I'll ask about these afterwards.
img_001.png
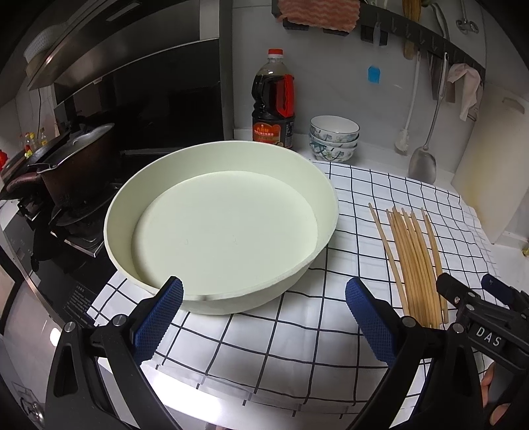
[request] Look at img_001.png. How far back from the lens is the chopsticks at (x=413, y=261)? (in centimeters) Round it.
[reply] 24
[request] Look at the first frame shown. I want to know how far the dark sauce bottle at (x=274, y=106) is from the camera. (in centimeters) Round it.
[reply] 38
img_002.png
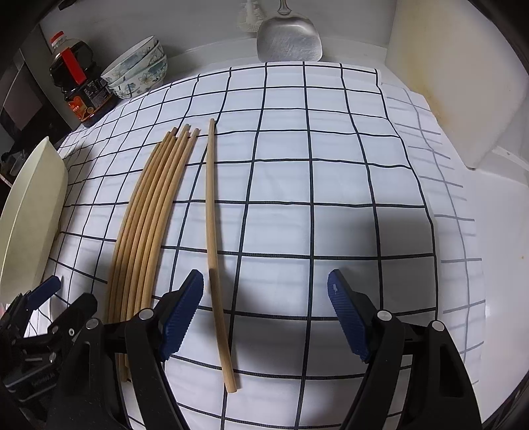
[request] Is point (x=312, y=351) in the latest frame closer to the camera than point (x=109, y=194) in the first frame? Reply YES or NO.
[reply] YES
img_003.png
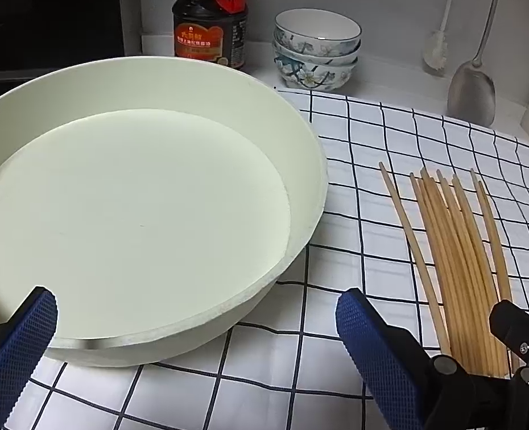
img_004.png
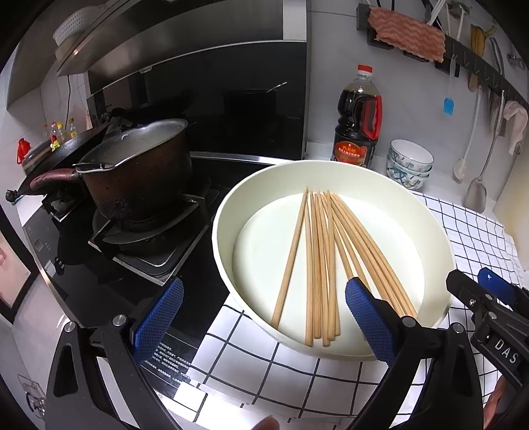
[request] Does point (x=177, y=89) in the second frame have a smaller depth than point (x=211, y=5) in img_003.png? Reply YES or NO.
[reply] YES
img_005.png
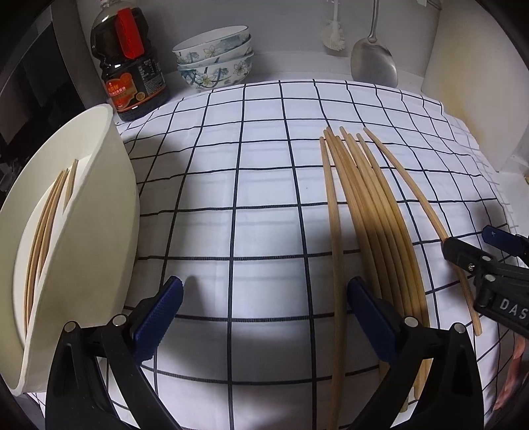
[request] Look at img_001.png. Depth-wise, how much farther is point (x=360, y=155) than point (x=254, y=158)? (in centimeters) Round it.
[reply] 15
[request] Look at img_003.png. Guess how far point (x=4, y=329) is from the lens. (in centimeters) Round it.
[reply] 7
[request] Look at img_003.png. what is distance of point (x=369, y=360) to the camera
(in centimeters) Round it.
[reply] 9
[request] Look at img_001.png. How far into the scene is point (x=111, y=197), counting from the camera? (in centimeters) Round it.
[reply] 28
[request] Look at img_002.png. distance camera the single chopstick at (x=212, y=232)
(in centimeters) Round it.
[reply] 14
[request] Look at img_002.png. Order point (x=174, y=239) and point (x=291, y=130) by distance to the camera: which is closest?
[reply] point (x=174, y=239)
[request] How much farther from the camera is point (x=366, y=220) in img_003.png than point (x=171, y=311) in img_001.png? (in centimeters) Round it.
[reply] 22
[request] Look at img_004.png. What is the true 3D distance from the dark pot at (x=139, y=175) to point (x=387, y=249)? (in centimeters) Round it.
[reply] 33
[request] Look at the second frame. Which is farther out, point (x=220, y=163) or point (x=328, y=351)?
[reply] point (x=220, y=163)
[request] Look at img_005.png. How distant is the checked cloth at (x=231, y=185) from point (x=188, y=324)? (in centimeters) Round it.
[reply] 11
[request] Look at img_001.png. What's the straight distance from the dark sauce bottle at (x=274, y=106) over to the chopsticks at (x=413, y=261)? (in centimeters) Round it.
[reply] 40
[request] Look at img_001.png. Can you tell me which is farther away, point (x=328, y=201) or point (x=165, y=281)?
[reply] point (x=328, y=201)
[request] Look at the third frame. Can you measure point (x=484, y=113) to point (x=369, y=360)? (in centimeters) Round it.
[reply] 50
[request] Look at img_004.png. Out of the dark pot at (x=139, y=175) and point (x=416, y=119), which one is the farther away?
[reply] point (x=416, y=119)
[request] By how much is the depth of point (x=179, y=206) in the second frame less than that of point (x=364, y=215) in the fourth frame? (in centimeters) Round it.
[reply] 14
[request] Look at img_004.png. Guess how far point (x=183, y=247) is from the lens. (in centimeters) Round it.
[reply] 28
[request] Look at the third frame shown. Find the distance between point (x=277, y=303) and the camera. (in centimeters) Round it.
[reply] 23
